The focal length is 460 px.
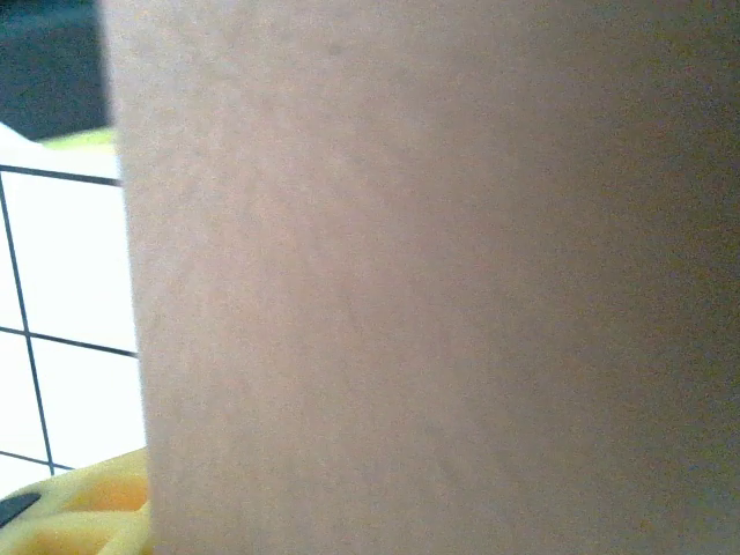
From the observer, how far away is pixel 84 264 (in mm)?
252

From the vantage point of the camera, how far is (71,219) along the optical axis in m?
0.24

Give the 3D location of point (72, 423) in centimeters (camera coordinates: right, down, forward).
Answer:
(-19.2, 9.3, 29.4)

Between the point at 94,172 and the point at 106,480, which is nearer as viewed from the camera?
the point at 106,480

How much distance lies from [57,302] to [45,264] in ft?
0.08

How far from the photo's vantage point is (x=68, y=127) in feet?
0.45

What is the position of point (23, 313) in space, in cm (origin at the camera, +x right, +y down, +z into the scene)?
(-20.7, 2.0, 27.2)

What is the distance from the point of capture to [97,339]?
0.27 metres

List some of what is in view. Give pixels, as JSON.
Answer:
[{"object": "cardboard", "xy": [439, 278]}]

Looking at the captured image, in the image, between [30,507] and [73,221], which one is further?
[73,221]

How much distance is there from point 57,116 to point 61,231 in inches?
5.47

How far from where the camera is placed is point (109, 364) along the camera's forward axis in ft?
0.89

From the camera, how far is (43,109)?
13.1cm

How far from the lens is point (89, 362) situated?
10.78 inches

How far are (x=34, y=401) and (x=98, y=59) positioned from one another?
0.26m

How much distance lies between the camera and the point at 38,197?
24.4cm

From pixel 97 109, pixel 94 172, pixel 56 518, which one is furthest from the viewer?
pixel 94 172

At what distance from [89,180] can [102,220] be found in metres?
0.02
